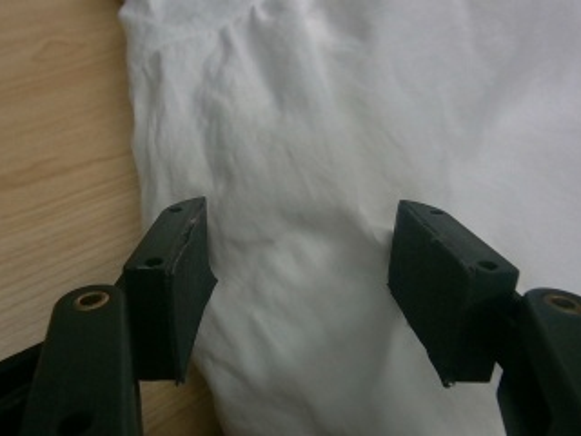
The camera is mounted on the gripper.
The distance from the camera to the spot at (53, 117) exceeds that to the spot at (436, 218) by 5.1 cm.
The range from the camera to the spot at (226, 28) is 16.5 cm.
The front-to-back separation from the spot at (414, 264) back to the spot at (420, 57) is 8.5 cm.
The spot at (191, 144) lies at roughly 13.2 cm from the camera.
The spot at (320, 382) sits 9.6 cm from the camera.
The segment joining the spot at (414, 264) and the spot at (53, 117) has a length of 13.7 cm.
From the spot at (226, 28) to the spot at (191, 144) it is 6.5 cm.
